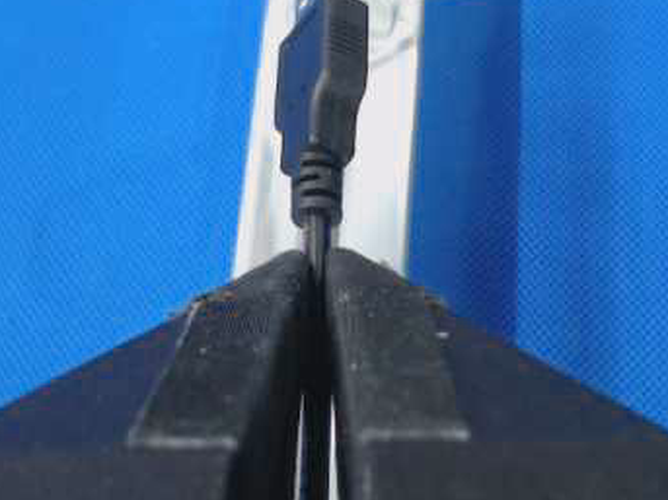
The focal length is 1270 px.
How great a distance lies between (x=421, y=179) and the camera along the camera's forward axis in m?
0.247

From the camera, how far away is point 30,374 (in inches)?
8.97

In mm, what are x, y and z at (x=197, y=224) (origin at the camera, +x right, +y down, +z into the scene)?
(-26, -5, 242)

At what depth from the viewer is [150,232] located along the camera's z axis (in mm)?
241

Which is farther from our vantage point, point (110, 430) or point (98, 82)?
point (98, 82)

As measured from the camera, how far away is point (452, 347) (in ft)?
0.353

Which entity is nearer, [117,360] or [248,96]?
[117,360]

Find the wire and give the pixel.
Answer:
(316,98)

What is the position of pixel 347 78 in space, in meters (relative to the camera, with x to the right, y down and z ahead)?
(0.002, -0.023, 0.166)

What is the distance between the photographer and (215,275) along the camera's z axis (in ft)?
0.779

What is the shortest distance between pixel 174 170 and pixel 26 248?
32mm

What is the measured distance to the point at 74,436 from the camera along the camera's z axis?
83mm

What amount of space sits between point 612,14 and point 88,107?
0.110 metres

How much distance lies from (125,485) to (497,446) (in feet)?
0.078

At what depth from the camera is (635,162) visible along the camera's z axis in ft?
0.822

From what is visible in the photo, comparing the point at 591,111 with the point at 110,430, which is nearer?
the point at 110,430

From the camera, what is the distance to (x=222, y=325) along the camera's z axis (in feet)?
0.379
